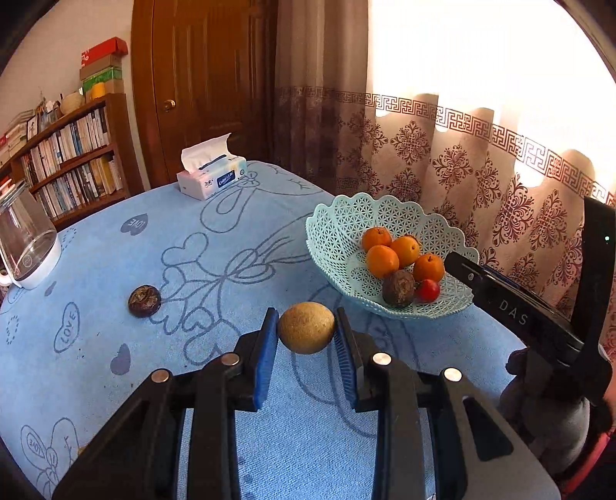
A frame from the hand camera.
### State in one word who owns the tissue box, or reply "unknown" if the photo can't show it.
Unknown

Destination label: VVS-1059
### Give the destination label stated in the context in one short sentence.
The destination label is VVS-1059.

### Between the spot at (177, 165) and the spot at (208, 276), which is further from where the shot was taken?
the spot at (177, 165)

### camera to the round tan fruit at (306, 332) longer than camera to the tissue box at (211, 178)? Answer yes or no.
no

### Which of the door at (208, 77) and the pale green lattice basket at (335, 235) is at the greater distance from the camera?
the door

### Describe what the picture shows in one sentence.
A black gripper with blue finger pads has a round tan item between its fingers above a table with a blue patterned cloth, where a lattice basket of fruit, a tissue box and a glass jug stand, with a bookshelf, a wooden door and a curtain behind.

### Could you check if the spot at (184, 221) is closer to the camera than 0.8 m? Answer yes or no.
yes

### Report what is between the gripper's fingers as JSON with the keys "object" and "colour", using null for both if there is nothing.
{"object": "round fruit-like item", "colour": "tan"}

